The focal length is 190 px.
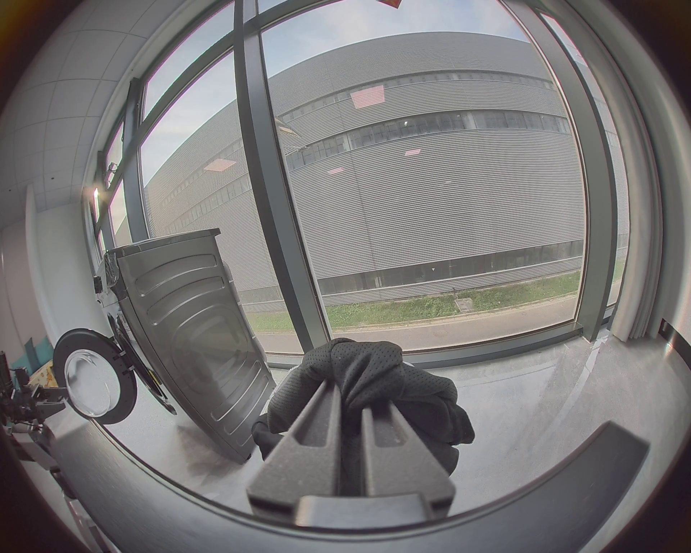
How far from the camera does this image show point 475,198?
2.025ft

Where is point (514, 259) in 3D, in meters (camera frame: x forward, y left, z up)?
(0.649, -0.732, 0.074)

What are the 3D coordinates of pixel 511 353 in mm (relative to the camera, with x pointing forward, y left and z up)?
(696, -812, -382)

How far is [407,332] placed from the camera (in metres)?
0.882

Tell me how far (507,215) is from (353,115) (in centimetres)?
74.2

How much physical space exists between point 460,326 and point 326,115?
111.9cm

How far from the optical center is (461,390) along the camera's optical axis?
645 mm

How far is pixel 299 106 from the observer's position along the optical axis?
62.1cm

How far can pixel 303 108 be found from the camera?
62.2cm

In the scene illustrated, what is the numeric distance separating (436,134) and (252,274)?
1085 millimetres

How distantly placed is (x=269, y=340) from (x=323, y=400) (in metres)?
1.216

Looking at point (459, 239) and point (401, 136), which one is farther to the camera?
point (459, 239)

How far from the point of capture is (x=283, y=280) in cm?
74.6

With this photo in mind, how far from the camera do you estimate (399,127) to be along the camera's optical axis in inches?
23.30

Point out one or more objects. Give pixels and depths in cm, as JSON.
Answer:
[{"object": "dark grey washing machine", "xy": [188, 331], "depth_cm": 45.0}, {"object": "black garment", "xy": [360, 373], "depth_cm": 7.2}]

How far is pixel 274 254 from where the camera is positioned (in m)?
0.715

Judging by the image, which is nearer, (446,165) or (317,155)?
(446,165)
